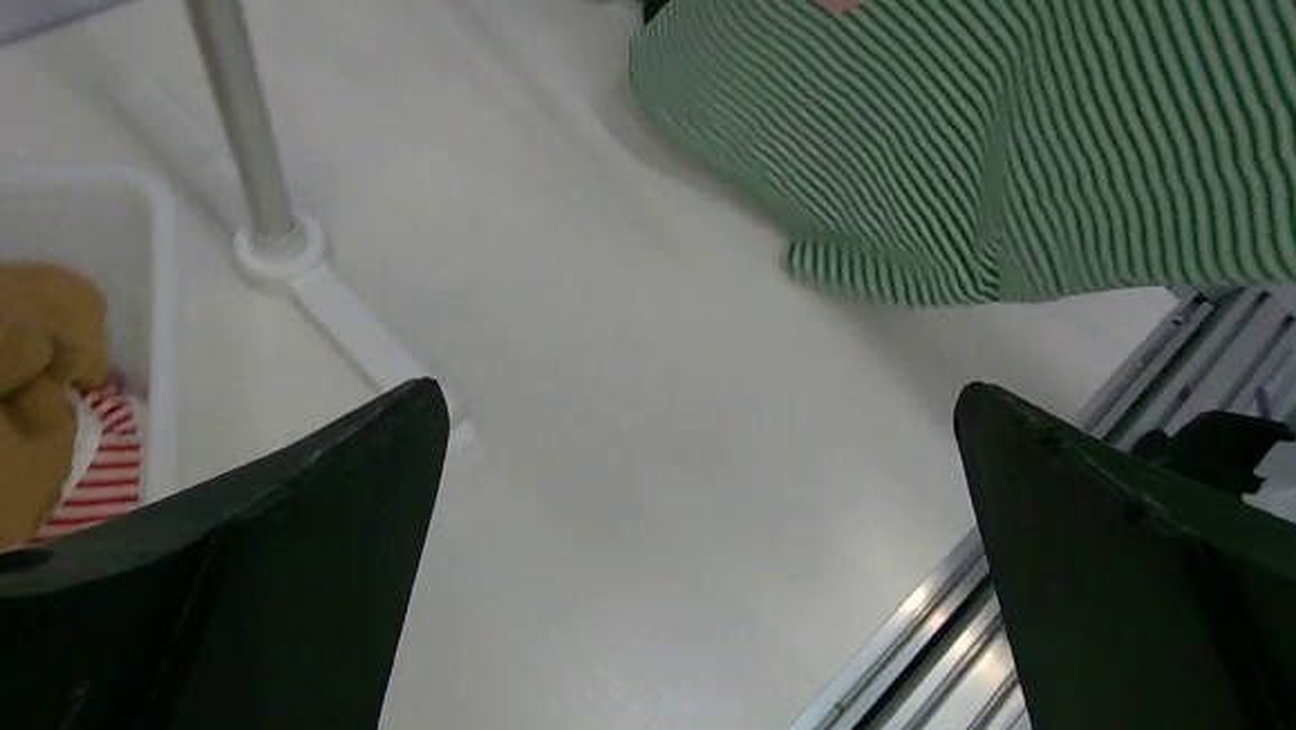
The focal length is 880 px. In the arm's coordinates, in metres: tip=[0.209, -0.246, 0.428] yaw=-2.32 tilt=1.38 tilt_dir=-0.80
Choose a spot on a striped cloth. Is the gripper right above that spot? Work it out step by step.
Striped cloth: at (1147, 90)
Spot straight below the gripper: (539, 667)
Offset right in the image ≈ 0.240 m
Offset up in the image ≈ 0.231 m
Image right, in the arm's axes = (cos(yaw), sin(yaw)) = (cos(-2.32), sin(-2.32)) = (-0.681, -0.732)
Image up, in the arm's axes = (-sin(yaw), cos(yaw)) = (0.732, -0.681)
Move = offset right * image right + offset up * image up = 0.240 * (-0.681, -0.732) + 0.231 * (0.732, -0.681) = (0.006, -0.333) m
New position = tip + move = (0.209, -0.246) + (0.006, -0.333) = (0.215, -0.579) m
Distance to move = sqrt(0.006^2 + (-0.333)^2) = 0.333 m
Lined up (within 0.02 m)? 0.333 >= 0.02, so no
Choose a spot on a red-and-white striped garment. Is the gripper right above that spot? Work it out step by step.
Red-and-white striped garment: at (106, 493)
Spot straight below the gripper: (539, 667)
Offset right in the image ≈ -0.223 m
Offset up in the image ≈ 0.063 m
Image right, in the arm's axes = (cos(yaw), sin(yaw)) = (cos(-2.32), sin(-2.32)) = (-0.681, -0.732)
Image up, in the arm's axes = (-sin(yaw), cos(yaw)) = (0.732, -0.681)
Move = offset right * image right + offset up * image up = -0.223 * (-0.681, -0.732) + 0.063 * (0.732, -0.681) = (0.198, 0.120) m
New position = tip + move = (0.209, -0.246) + (0.198, 0.120) = (0.407, -0.126) m
Distance to move = sqrt(0.198^2 + 0.120^2) = 0.232 m
Lined up (within 0.02 m)? 0.232 >= 0.02, so no
